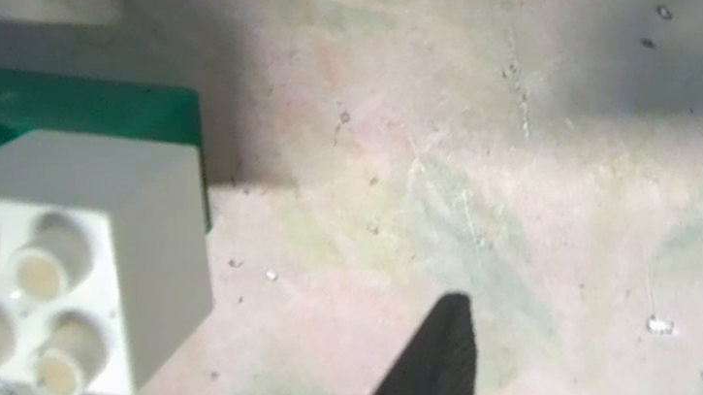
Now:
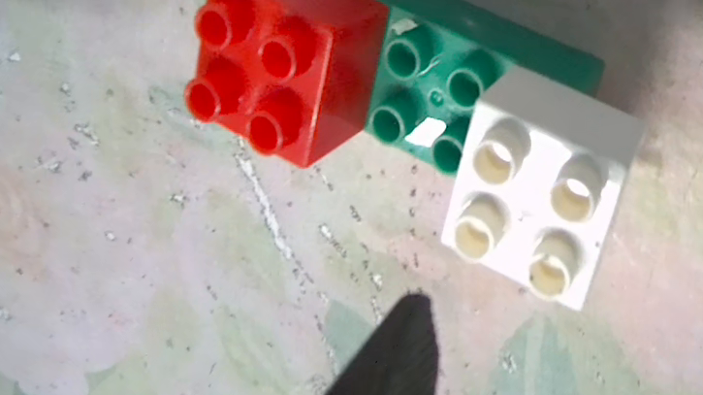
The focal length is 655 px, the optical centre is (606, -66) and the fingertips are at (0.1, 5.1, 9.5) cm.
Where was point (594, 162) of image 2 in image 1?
[65, 219]
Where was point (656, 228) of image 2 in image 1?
[319, 256]
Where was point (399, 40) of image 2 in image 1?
out of view
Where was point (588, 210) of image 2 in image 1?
[64, 279]
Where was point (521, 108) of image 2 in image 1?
out of view
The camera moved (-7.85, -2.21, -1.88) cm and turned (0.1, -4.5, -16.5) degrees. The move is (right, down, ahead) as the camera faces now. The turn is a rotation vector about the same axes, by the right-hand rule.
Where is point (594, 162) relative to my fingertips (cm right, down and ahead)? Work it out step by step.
In image 1: (65, 219)
Lens distortion: small
With the camera's turn undone = (65, 219) rotated by (-0.1, 4.5, 16.5) degrees = (92, 54)
Shift in x = 92 − 594 = -502 px
Pixels from centre = 92 − 606 = -514 px
Depth = (focal length × move right − pixels from centre × move ahead) ÷ shift = (655 × (-7.85) − (-514) × (-1.88)) ÷ (-502) = (-5141.75 − 966.32) ÷ (-502) = -6108.07 ÷ (-502) = 12.2 cm
Right of the camera ≈ -0.2 cm
Down from the camera ≈ 4.0 cm
From the fingertips = (right, down, depth) − fingertips = (-0.2, 4.0, 12.2) − (0.1, 5.1, 9.5) = (-0.3, -1.1, 2.7) cm
If I closed now, would that point be between the fingertips? no
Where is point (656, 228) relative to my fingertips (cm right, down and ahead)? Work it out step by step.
In image 1: (319, 256)
Lens distortion: small
With the camera's turn undone = (319, 256) rotated by (-0.1, 4.5, 16.5) degrees = (302, 162)
Shift in x = 302 − 656 = -354 px
Pixels from centre = 302 − 606 = -304 px
Depth = (focal length × move right − pixels from centre × move ahead) ÷ shift = (655 × (-7.85) − (-304) × (-1.88)) ÷ (-354) = (-5141.75 − 571.52) ÷ (-354) = -5713.27 ÷ (-354) = 16.1 cm
Right of the camera ≈ 1.2 cm
Down from the camera ≈ 6.7 cm
From the fingertips = (right, down, depth) − fingertips = (1.2, 6.7, 16.1) − (0.1, 5.1, 9.5) = (1.1, 1.6, 6.6) cm
If I closed now, would that point be between the fingertips? no
